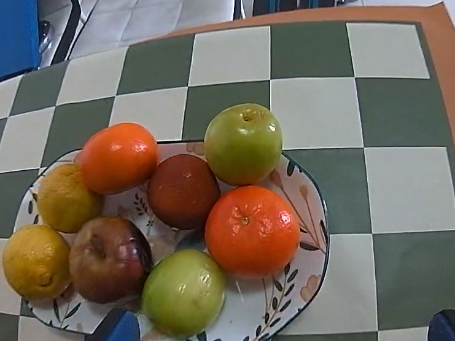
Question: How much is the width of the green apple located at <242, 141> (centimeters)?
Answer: Close to 5.2 cm.

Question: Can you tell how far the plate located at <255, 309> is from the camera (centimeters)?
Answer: I'd estimate 25.9 cm.

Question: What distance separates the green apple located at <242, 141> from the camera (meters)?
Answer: That's 0.236 m.

